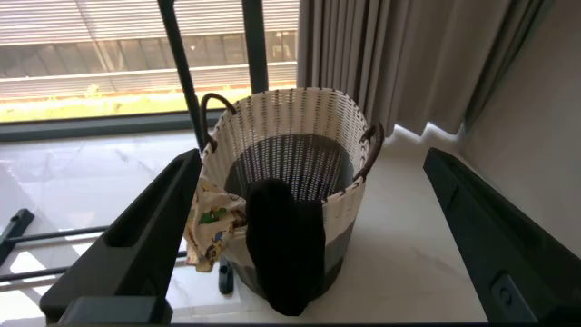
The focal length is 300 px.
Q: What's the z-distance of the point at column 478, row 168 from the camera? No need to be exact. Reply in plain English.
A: Approximately 43 inches.
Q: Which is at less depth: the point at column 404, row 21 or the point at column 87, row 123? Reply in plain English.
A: The point at column 404, row 21 is in front.
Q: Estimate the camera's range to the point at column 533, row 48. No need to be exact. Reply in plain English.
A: Around 35 inches.
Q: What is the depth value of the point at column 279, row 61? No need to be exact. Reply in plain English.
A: 44 inches.
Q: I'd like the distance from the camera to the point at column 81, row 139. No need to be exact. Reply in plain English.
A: Depth: 49 inches.
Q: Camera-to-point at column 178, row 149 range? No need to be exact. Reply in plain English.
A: The camera is 47 inches from the point at column 178, row 149.
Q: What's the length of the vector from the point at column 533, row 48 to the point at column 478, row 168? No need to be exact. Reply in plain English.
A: Roughly 17 inches in a straight line.
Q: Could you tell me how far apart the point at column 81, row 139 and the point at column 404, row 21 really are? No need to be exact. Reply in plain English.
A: Around 52 inches.
